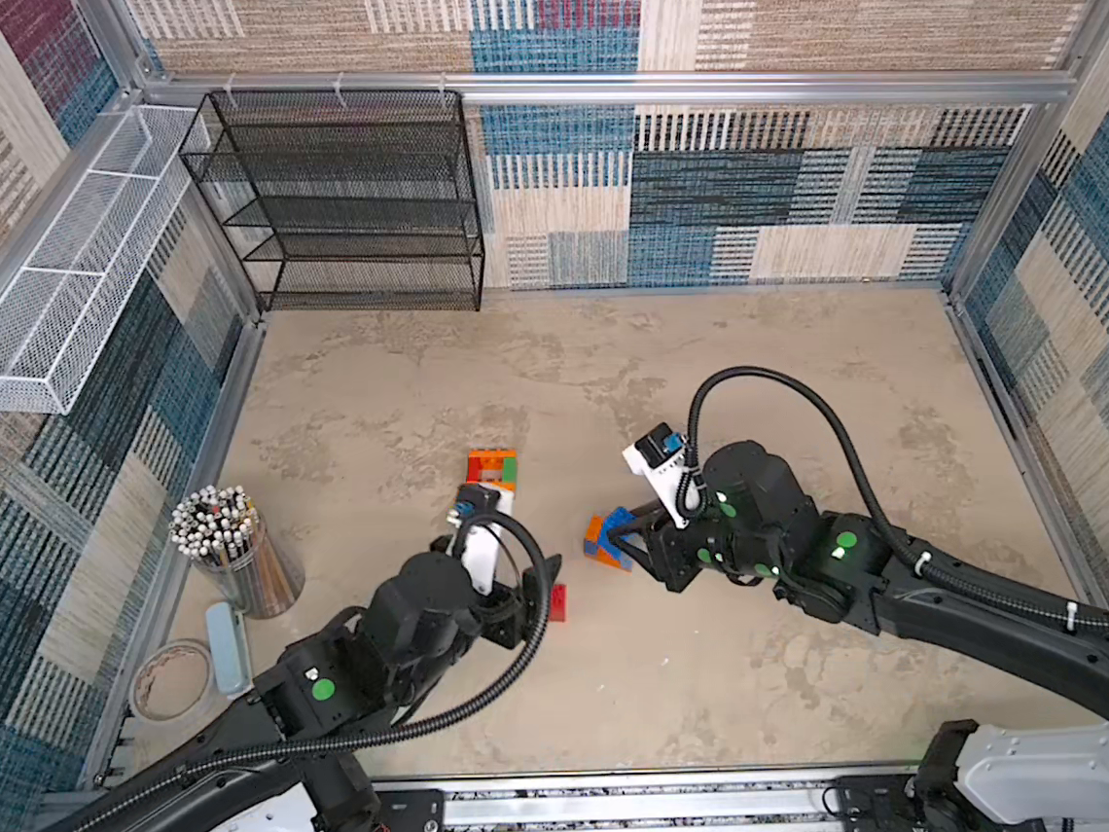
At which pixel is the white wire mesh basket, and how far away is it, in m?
(36, 349), 0.716 m
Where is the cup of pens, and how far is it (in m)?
(223, 530), 0.766 m
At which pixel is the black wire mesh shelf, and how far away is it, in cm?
(331, 199), 112.0 cm
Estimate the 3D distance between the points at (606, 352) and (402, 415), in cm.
32.6
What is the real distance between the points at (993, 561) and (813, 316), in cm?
44.9
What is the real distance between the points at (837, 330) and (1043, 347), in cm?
28.5
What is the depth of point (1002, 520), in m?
0.97
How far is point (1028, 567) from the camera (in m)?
0.92
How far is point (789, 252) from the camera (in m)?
1.23
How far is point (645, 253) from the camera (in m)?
1.22
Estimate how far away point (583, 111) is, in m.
1.02
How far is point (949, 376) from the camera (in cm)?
113.0
